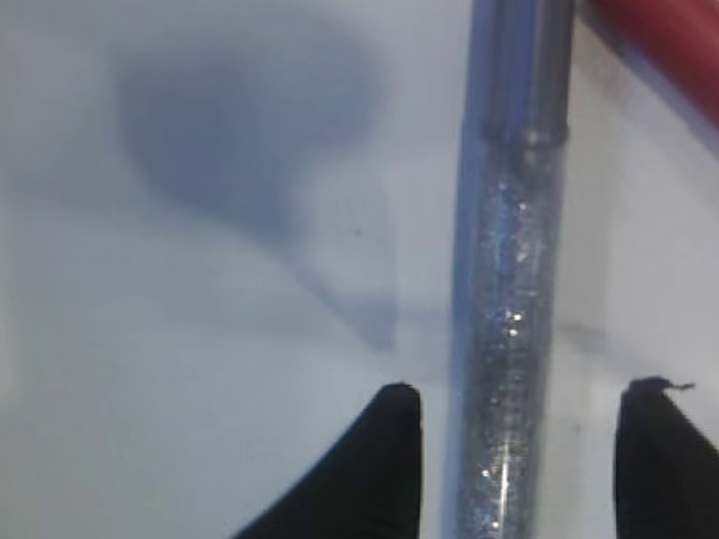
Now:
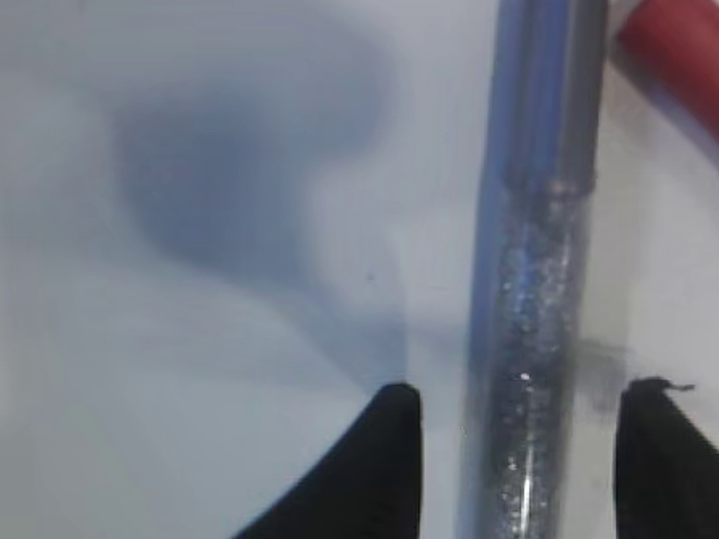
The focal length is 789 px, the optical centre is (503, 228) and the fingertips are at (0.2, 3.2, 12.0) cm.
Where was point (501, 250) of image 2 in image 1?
[480, 199]
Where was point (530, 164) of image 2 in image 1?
[506, 117]
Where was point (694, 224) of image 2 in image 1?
[663, 175]
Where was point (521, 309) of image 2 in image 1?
[500, 255]
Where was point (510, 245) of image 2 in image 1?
[489, 194]
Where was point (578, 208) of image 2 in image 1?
[552, 158]
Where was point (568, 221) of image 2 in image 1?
[544, 170]
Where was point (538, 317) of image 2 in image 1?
[515, 263]
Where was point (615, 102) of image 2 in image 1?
[586, 58]
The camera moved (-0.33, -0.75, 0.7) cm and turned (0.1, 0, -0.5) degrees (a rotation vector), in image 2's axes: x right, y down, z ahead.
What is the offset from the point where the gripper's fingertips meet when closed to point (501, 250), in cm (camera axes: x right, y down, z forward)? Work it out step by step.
Same point in image 1: (480, 199)
Lens distortion: small
Corrected for the turn = (480, 199) rotated by (-0.1, 0, 0.5) degrees = (480, 200)
Disparity in y = 200 − 250 = -50 px
Pixels from centre = 200 − 228 = -28 px
Depth = (focal length × move down − pixels from centre × move ahead) / disparity = (789 × (-0.75) − (-28) × 0.7) / (-50) = (-591.75 − (-19.6)) / (-50) = -572.15 / (-50) = 11.4 cm
Right of the camera = (x − centre x) × depth / focal length = (501 − 503) × 11.4 / 789 = 0.0 cm
Down from the camera = (y − centre y) × depth / focal length = (250 − 228) × 11.4 / 789 = 0.3 cm
From the fingertips = (right, down, depth) − fingertips = (0.0, 0.3, 11.4) − (0.2, 3.2, 12.0) = (-0.2, -2.9, -0.6) cm
Would the fingertips close on that exact spot? no
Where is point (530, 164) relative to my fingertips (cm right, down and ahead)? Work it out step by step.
Same point in image 1: (506, 117)
Lens distortion: small
Corrected for the turn = (506, 117) rotated by (-0.1, 0, 0.5) degrees = (507, 118)
Disparity in y = 118 − 164 = -46 px
Pixels from centre = 118 − 228 = -110 px
Depth = (focal length × move down − pixels from centre × move ahead) / disparity = (789 × (-0.75) − (-110) × 0.7) / (-46) = (-591.75 − (-77)) / (-46) = -514.75 / (-46) = 11.2 cm
Right of the camera = (x − centre x) × depth / focal length = (530 − 503) × 11.2 / 789 = 0.4 cm
Down from the camera = (y − centre y) × depth / focal length = (164 − 228) × 11.2 / 789 = -0.9 cm
From the fingertips = (right, down, depth) − fingertips = (0.4, -0.9, 11.2) − (0.2, 3.2, 12.0) = (0.2, -4.1, -0.8) cm
Would the fingertips close on that exact spot? no
